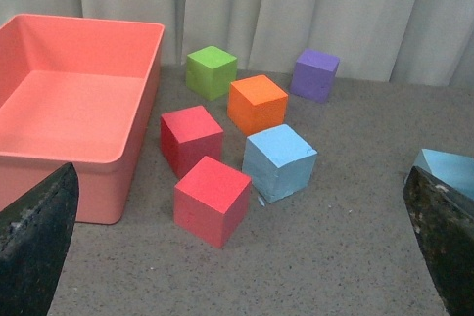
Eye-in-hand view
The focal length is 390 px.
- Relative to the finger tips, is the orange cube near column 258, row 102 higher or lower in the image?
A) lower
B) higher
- B)
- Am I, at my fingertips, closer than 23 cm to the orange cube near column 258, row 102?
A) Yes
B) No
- B)
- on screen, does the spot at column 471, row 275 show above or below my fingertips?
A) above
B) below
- B)
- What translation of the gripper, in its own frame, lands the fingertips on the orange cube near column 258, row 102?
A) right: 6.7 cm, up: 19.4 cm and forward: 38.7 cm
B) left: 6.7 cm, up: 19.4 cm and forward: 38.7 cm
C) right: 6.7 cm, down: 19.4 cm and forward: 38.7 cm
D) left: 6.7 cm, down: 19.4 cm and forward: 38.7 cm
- C)
